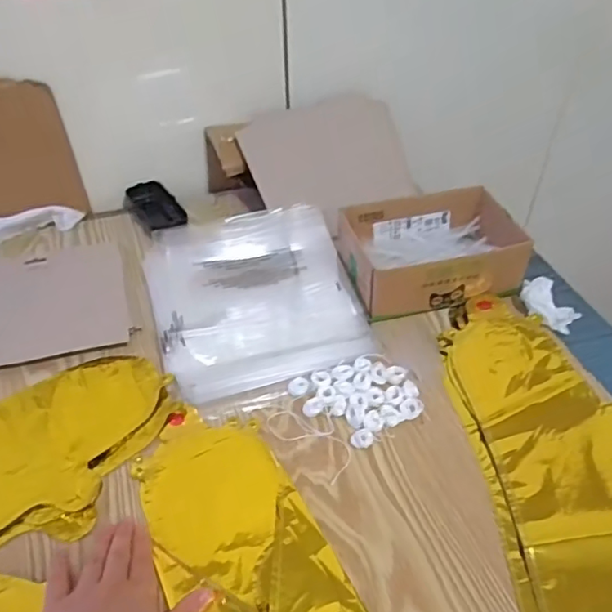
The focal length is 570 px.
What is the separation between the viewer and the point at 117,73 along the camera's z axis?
78.0 cm

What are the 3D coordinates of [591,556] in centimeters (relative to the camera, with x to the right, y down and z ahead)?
(22.8, 20.2, 42.3)

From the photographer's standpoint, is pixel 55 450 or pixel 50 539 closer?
pixel 50 539

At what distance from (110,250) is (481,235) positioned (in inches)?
18.21

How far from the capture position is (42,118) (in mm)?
728

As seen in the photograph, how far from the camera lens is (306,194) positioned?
804mm

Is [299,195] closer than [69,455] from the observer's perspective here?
No

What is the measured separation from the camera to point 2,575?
41.9cm

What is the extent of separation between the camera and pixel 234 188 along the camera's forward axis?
86.0cm

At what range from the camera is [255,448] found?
1.648 feet

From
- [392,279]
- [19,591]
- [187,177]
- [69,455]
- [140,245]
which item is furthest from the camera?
[187,177]

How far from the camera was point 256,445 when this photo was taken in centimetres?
50.4

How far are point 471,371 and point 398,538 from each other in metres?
0.21

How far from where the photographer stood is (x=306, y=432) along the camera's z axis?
0.52m

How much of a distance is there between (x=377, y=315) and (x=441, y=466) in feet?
0.66

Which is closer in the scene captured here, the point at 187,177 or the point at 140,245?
the point at 140,245

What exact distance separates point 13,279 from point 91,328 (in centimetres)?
13.8

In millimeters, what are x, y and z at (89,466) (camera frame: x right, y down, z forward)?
(-193, 147, 489)

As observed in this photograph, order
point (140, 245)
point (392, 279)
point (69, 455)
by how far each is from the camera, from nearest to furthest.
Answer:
point (69, 455), point (392, 279), point (140, 245)

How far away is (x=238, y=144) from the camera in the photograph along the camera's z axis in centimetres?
78.8

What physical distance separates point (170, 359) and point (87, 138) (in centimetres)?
37.1

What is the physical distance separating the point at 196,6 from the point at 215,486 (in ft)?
1.95

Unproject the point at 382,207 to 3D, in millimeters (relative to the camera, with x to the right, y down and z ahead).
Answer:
(93, -109, 713)
